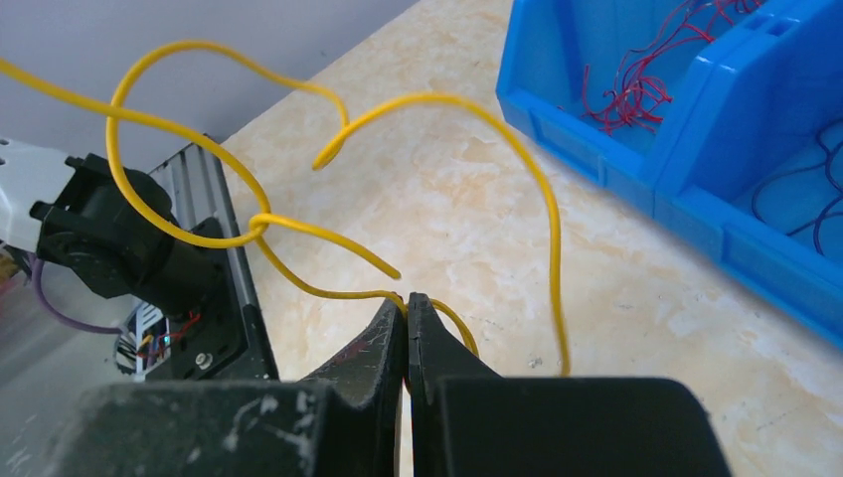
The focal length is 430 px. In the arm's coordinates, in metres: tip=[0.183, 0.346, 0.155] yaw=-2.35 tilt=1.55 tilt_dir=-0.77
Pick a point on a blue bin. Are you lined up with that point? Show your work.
Blue bin: at (754, 83)
Spot straight below the gripper: (505, 419)
Gap right in the picture ≈ 0.156 m
Gap up in the picture ≈ 0.104 m
Picture right, in the arm's axes = (cos(yaw), sin(yaw)) = (cos(-2.35), sin(-2.35)) = (-0.703, -0.711)
Picture up, in the arm's axes = (-sin(yaw), cos(yaw)) = (0.711, -0.703)
Move = gap right · picture right + gap up · picture up = 0.156 · (-0.703, -0.711) + 0.104 · (0.711, -0.703) = (-0.036, -0.184) m
Goal = tip + move = (0.183, 0.346) + (-0.036, -0.184) = (0.147, 0.162) m
Length of the move = √((-0.036)² + (-0.184)²) = 0.187 m
Lined up (within 0.02 m)? 0.187 ≥ 0.02, so no
